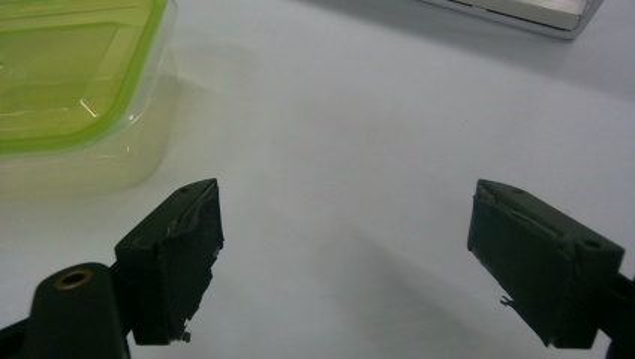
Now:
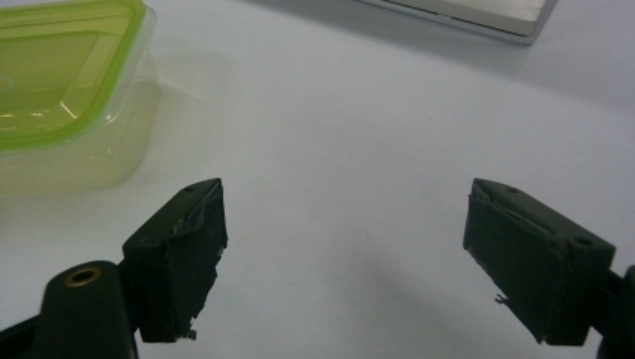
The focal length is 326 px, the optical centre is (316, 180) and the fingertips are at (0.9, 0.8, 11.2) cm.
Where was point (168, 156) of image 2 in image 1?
[188, 155]
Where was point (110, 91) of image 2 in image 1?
[132, 89]
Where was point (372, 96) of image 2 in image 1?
[400, 94]
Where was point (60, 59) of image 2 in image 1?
[77, 52]
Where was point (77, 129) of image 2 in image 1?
[98, 130]
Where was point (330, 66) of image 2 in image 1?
[355, 62]
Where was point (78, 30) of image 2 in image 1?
[96, 22]
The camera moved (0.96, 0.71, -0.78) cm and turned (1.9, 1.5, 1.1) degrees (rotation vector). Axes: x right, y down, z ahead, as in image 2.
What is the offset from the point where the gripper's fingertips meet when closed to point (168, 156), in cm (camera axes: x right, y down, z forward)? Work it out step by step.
Match in image 1: (188, 155)
Lens distortion: small
With the camera's turn undone = (188, 155) rotated by (-1.9, -1.5, -1.1) degrees = (178, 168)
Disparity in y = 168 - 156 = 12 px
Pixels from centre = 168 - 180 = -12 px
Depth = (focal length · move down - pixels from centre · move ahead) / disparity = (326 · 0.71 - (-12) · (-0.78)) / 12 = (231.46 - 9.36) / 12 = 222.1 / 12 = 18.5 cm
Right of the camera = (x - centre x) · depth / focal length = (168 - 316) · 18.5 / 326 = -8.4 cm
Down from the camera = (y - centre y) · depth / focal length = (156 - 180) · 18.5 / 326 = -1.4 cm
From the fingertips = (right, down, depth) - fingertips = (-8.4, -1.4, 18.5) - (0.9, 0.8, 11.2) = (-9.3, -2.2, 7.3) cm
Would the fingertips close on that exact spot? no
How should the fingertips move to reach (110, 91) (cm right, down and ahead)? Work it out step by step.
Match in image 1: (132, 89)
Lens distortion: small
With the camera's turn undone = (132, 89) rotated by (-1.9, -1.5, -1.1) degrees = (121, 103)
Disparity in y = 103 - 91 = 12 px
Pixels from centre = 103 - 180 = -77 px
Depth = (focal length · move down - pixels from centre · move ahead) / disparity = (326 · 0.71 - (-77) · (-0.78)) / 12 = (231.46 - 60.06) / 12 = 171.4 / 12 = 14.3 cm
Right of the camera = (x - centre x) · depth / focal length = (110 - 316) · 14.3 / 326 = -9.0 cm
Down from the camera = (y - centre y) · depth / focal length = (91 - 180) · 14.3 / 326 = -3.9 cm
From the fingertips = (right, down, depth) - fingertips = (-9.0, -3.9, 14.3) - (0.9, 0.8, 11.2) = (-9.9, -4.7, 3.1) cm
Would the fingertips close on that exact spot? no
